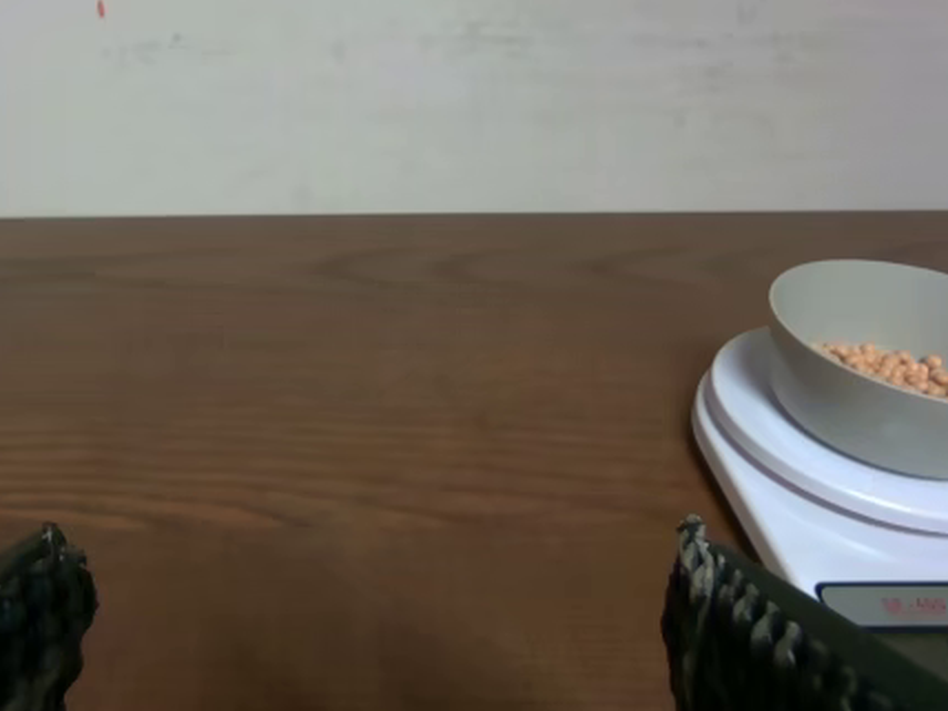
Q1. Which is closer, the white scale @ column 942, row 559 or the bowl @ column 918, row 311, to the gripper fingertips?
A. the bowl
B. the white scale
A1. B.

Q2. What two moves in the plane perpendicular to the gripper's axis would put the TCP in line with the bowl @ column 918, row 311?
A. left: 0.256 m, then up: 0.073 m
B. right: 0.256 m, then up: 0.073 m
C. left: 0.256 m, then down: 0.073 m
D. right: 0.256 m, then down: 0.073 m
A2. D.

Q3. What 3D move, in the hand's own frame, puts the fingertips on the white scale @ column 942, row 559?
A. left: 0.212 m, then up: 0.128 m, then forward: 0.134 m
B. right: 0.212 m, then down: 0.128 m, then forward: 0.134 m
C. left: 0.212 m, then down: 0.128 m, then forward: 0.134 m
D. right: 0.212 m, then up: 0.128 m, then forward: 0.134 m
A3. B.

